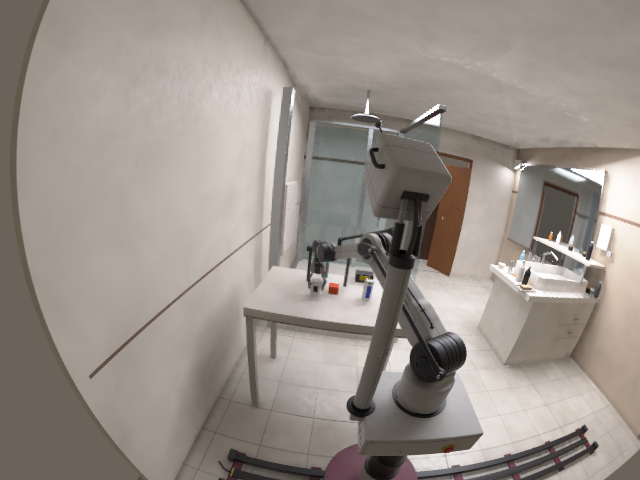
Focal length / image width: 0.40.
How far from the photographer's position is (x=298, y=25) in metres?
1.290

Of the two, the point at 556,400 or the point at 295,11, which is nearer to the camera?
the point at 295,11

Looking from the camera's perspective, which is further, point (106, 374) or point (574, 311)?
point (574, 311)

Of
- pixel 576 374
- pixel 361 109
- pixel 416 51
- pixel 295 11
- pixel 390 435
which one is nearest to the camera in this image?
pixel 390 435

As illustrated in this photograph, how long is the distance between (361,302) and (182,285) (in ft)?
3.186

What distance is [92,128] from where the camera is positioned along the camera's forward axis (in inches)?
18.20

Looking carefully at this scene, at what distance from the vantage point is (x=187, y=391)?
111.2 centimetres

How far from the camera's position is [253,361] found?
137.9 centimetres

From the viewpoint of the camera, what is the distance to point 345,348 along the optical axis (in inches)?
89.29

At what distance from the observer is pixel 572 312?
1.733 metres

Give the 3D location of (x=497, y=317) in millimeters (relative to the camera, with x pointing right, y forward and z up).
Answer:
(1948, 2288, -851)

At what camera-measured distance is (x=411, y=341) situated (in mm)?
707

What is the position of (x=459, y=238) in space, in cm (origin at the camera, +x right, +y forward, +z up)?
(245.9, 411.0, 2.6)

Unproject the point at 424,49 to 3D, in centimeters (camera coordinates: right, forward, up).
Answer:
(73.5, 137.0, 134.0)

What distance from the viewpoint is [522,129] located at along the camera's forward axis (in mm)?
2426

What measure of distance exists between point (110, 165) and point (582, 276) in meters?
3.637

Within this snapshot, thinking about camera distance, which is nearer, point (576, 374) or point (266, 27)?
point (266, 27)

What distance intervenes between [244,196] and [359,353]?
5.528 ft

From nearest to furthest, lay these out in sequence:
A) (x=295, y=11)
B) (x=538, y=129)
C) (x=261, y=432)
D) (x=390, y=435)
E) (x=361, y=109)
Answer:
1. (x=390, y=435)
2. (x=295, y=11)
3. (x=261, y=432)
4. (x=538, y=129)
5. (x=361, y=109)

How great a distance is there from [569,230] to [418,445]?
137.33 inches

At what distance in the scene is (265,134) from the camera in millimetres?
1974

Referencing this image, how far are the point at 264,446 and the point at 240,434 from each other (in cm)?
17.5

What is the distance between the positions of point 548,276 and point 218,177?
3.418 m
